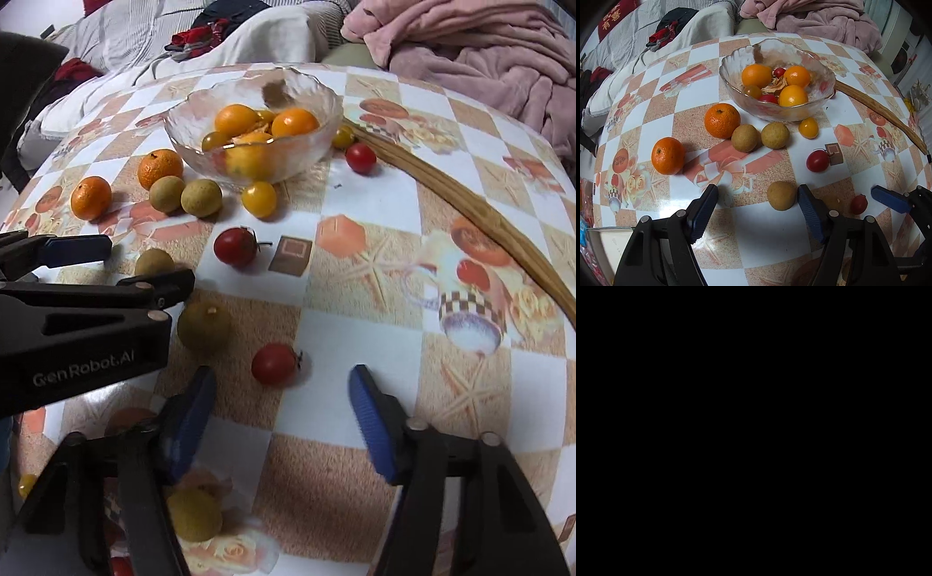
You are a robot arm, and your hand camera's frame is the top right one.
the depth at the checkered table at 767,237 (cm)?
around 10.5cm

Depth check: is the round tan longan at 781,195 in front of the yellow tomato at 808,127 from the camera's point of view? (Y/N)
Y

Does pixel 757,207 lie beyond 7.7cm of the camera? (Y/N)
Y

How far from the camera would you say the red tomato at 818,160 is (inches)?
around 4.5in

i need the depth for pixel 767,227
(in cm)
around 10.8cm

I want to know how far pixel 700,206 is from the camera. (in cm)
around 8.1cm

